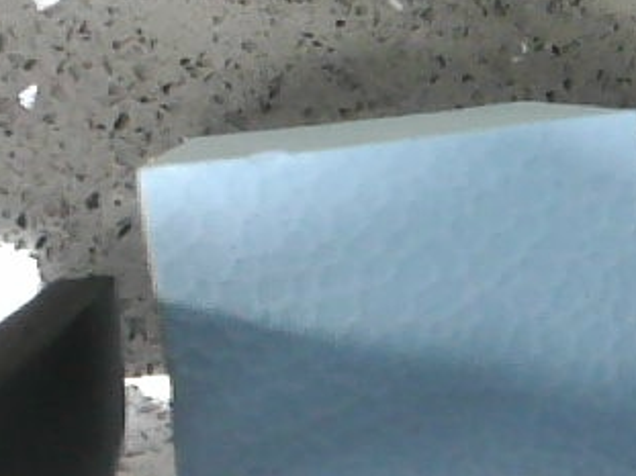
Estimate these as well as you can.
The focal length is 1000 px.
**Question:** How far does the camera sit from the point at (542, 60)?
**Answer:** about 0.176 metres

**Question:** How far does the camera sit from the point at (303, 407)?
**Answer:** about 0.121 metres

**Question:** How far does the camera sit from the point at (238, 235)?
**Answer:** about 0.118 metres

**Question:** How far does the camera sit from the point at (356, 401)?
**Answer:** about 0.121 metres

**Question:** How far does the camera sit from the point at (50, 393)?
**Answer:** about 0.095 metres

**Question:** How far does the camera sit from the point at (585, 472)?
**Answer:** about 0.122 metres

